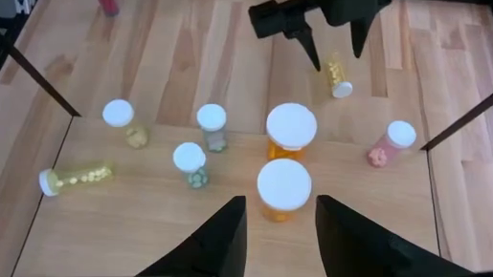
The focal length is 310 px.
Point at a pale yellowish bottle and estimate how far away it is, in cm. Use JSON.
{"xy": [56, 181], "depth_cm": 31.3}
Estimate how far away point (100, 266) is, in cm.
29.0
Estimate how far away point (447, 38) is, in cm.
47.1
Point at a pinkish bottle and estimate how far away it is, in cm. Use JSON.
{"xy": [397, 140], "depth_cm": 28.3}
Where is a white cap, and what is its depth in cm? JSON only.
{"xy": [284, 179], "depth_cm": 25.9}
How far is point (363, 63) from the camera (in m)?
0.448
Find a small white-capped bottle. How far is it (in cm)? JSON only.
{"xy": [212, 113], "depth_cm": 28.8}
